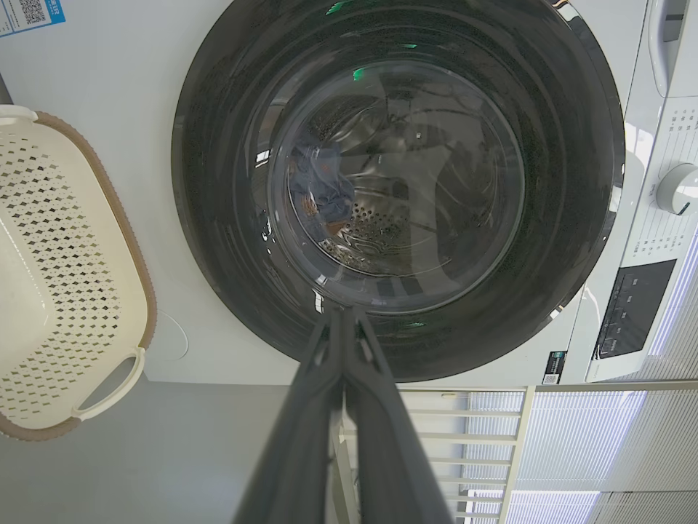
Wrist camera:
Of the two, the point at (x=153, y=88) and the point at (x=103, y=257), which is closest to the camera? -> The point at (x=153, y=88) is closest.
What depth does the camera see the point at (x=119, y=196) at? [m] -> I'd say 0.435m.
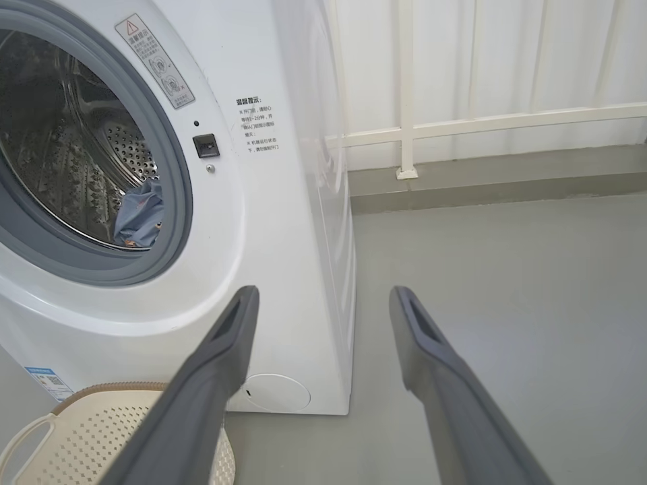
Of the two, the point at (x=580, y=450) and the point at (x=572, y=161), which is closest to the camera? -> The point at (x=580, y=450) is closest.
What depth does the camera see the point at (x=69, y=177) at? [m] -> I'd say 0.580m.
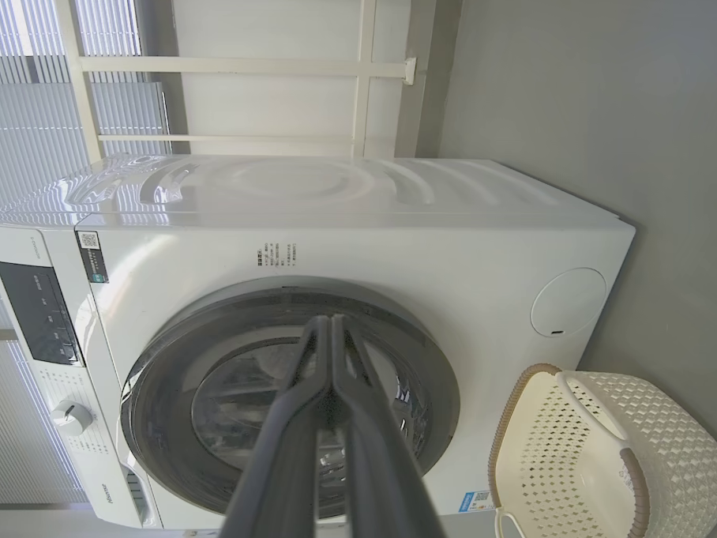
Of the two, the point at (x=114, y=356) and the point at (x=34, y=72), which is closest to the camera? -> The point at (x=114, y=356) is closest.
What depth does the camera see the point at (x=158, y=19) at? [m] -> I'd say 0.943m.
